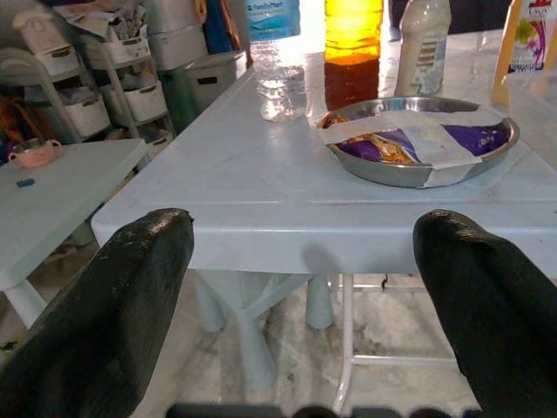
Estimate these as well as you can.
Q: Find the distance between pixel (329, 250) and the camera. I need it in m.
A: 0.253 m.
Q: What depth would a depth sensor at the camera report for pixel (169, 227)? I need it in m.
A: 0.084 m.
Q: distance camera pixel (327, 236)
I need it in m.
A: 0.248 m.
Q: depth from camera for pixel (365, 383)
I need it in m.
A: 0.865 m.
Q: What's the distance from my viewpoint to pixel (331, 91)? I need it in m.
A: 0.447 m.
